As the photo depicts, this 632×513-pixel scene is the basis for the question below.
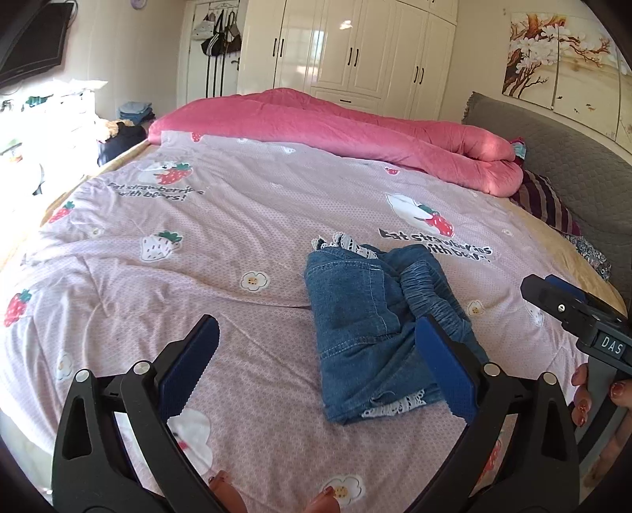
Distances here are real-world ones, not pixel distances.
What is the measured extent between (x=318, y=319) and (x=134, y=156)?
784mm

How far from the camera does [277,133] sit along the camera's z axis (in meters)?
0.675

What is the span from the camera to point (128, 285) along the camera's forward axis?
22.7 cm

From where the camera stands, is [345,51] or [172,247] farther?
[345,51]

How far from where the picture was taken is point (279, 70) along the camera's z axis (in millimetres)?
2054

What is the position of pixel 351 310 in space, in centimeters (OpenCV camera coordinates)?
(3.2, 5.1, 20.6)

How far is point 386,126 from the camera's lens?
110.5cm

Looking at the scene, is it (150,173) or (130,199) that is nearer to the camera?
(130,199)

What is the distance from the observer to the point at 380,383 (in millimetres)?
152

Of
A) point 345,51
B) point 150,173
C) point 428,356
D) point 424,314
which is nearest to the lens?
point 428,356

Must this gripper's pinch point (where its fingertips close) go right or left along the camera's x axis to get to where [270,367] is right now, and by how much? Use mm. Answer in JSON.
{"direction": "left", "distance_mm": 40}

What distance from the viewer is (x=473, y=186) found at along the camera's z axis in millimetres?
768

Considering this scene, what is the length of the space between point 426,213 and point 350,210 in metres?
0.183

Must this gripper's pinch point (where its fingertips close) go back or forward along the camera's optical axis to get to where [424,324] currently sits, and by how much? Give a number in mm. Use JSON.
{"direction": "back", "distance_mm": 27}

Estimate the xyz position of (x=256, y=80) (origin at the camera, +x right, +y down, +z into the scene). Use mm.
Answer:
(-637, -1849, 2097)

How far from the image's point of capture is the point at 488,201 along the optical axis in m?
0.686

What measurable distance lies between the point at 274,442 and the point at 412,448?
0.117 m

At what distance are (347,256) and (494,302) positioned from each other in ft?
0.836

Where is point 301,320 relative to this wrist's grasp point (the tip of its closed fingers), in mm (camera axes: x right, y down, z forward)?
(-14, 38, 119)

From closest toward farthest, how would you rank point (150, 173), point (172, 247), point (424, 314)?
1. point (424, 314)
2. point (172, 247)
3. point (150, 173)

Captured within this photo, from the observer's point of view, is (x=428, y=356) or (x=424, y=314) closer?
(x=428, y=356)

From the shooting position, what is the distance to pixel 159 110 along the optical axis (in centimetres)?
213.3

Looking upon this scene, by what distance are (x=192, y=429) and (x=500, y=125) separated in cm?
225.8

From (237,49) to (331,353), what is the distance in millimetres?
3442

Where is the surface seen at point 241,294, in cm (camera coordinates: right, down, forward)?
(-8.4, 4.9, 26.3)

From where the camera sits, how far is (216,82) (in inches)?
97.19

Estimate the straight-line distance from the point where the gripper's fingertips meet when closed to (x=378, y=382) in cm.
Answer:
7.8
